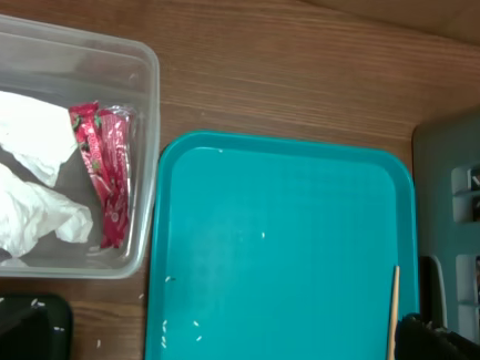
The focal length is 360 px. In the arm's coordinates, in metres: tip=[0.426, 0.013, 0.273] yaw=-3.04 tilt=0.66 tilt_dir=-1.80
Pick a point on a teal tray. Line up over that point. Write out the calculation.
Teal tray: pixel (285, 236)
Going straight down, the gripper lands at: (157, 277)
Error right in the picture: about 0.137 m
Error up in the picture: about 0.043 m
Picture right, in the arm's axes = (cos(yaw), sin(yaw)) = (cos(-3.04), sin(-3.04)) = (-0.995, -0.101)
Picture up, in the arm's axes = (-sin(yaw), cos(yaw)) = (0.101, -0.995)
Move = error right * picture right + error up * picture up = 0.137 * (-0.995, -0.101) + 0.043 * (0.101, -0.995) = (-0.132, -0.057) m
Goal = tip + move = (0.426, 0.013) + (-0.132, -0.057) = (0.294, -0.044) m
Distance to move = sqrt((-0.132)^2 + (-0.057)^2) = 0.144 m
Lined up already (within 0.02 m)? 0.144 >= 0.02, so no
